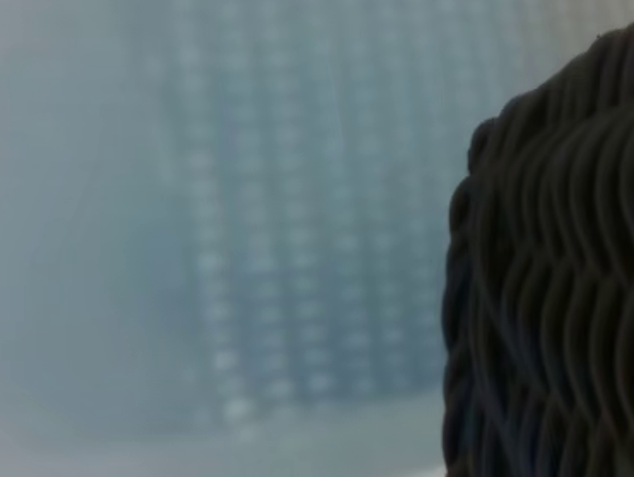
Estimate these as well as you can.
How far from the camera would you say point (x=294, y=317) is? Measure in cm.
approx. 19.2 centimetres
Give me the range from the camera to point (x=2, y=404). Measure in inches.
approx. 6.5 inches
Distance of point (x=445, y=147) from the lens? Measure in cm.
approx. 20.7 centimetres
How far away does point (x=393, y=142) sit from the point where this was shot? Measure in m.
approx. 0.201 metres
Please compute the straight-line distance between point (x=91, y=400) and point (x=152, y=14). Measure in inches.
approx. 3.0 inches
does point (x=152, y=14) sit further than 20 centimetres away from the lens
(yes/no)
no
